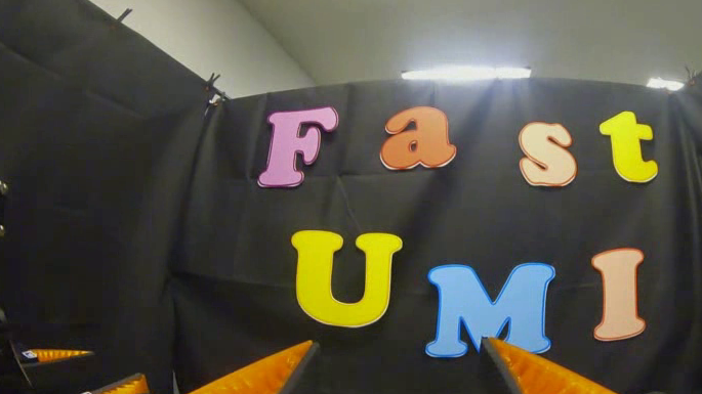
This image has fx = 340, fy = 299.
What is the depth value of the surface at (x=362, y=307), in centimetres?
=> 80.5 cm
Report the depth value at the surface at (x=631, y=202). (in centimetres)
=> 69.0 cm
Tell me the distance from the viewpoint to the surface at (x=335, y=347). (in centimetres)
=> 79.3 cm
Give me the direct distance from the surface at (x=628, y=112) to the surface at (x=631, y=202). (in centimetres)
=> 38.3 cm
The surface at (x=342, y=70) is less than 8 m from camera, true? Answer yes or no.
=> yes
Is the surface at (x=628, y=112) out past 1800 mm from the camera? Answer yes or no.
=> no
